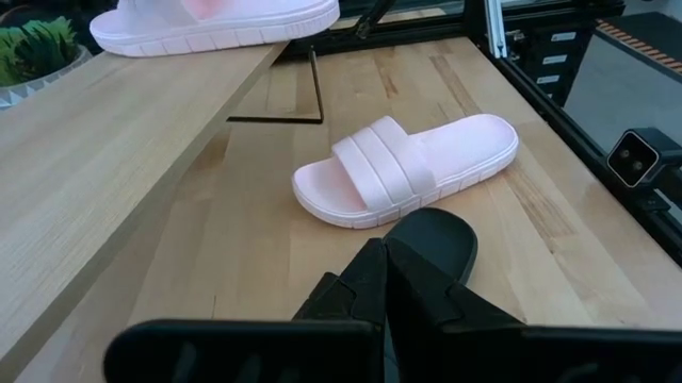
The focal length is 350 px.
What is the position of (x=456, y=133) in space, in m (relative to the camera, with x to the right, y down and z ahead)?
(0.125, -0.069, 0.382)

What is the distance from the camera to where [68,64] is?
41.5 centimetres

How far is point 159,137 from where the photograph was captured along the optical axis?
0.23 m

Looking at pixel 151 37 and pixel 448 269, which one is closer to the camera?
pixel 448 269

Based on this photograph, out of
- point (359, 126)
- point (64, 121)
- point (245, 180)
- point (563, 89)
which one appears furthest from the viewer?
point (563, 89)

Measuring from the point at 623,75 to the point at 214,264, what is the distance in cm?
243.5

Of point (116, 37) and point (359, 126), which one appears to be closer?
point (116, 37)

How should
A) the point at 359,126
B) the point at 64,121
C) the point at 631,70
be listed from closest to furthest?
the point at 64,121
the point at 359,126
the point at 631,70

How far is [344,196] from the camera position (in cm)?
34.7

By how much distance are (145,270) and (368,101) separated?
0.37m

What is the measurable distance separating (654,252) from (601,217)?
0.159 ft

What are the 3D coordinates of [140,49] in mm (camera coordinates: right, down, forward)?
(-193, -139, 323)

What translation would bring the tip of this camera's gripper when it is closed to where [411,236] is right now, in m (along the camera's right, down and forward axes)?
(0.049, 0.017, 0.190)

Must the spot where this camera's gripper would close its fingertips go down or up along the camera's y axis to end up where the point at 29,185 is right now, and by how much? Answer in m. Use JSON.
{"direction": "up", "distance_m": 0.025}

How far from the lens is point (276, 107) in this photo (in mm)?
542

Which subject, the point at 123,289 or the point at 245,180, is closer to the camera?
the point at 123,289

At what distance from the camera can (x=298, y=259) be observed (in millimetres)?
331

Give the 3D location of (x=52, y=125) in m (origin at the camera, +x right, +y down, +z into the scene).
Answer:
(-0.220, -0.054, 0.258)

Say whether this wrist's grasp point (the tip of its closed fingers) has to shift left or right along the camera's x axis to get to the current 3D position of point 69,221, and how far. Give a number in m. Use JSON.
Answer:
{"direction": "left", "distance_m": 0.157}

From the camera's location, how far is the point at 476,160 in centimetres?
36.1

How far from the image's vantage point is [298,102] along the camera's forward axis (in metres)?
0.55

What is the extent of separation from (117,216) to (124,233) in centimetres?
1.0

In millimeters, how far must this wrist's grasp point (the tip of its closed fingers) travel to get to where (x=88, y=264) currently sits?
144

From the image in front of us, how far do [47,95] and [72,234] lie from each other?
202 millimetres

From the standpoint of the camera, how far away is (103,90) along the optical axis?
293mm

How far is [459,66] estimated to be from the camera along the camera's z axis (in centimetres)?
58.6

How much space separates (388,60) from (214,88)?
1.402 feet
